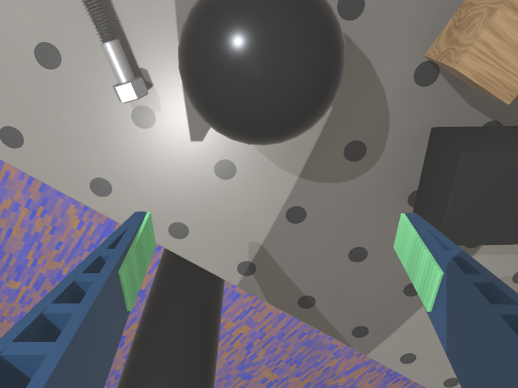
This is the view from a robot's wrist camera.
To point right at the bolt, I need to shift 7 cm left and 5 cm up.
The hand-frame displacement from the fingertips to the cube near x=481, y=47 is 8 cm right, 6 cm up and 3 cm forward.
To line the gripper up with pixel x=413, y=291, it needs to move 9 cm right.
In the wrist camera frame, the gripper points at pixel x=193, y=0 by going up.
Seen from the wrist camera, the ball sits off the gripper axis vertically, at 6 cm up.
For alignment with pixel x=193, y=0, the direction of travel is left.
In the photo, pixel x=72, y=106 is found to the left of the gripper.
